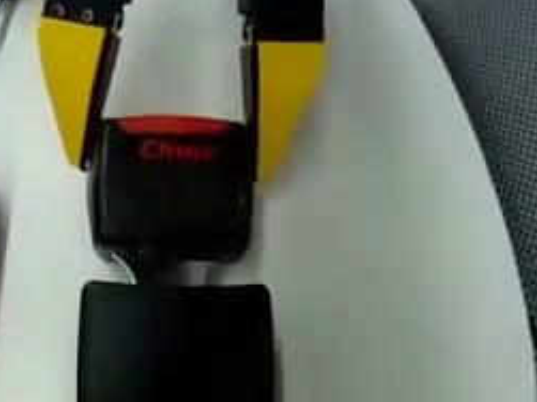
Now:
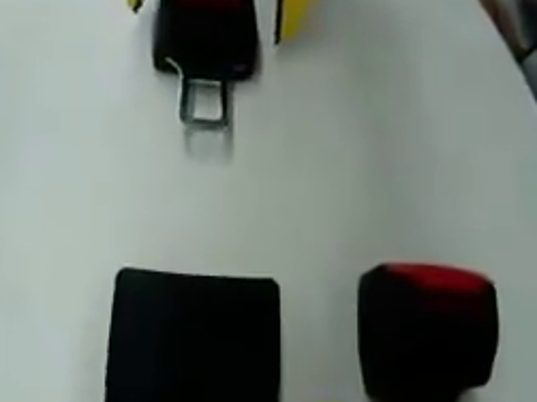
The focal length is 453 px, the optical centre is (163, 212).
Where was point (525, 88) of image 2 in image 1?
out of view
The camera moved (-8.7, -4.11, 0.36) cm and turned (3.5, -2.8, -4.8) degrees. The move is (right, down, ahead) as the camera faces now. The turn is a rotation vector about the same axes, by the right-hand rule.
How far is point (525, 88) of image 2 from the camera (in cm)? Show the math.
Match in image 1: out of view, so can't triangulate
Depth: about 23.5 cm
